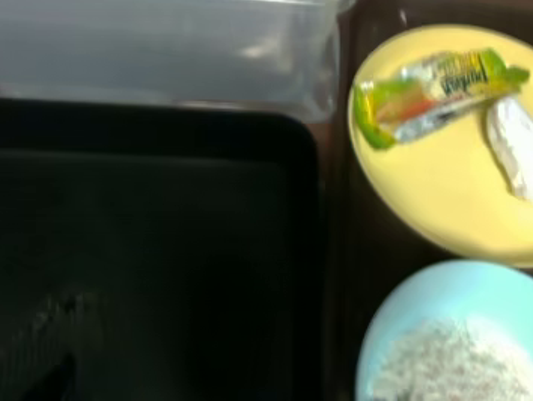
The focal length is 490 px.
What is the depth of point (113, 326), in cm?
24.1
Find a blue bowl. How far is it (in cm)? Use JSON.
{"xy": [461, 341], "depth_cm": 25.7}
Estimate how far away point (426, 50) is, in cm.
35.7
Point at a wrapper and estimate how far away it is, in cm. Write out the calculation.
Pixel: (437, 92)
Edges: (426, 57), (450, 120)
Apparent span = sqrt((450 - 426)^2 + (120 - 57)^2) = 67 px
True span: about 4.9 cm
Distance from the camera = focal length * true span / apparent span = 490 * 4.9 / 67 = 35.8 cm
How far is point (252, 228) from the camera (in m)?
0.281
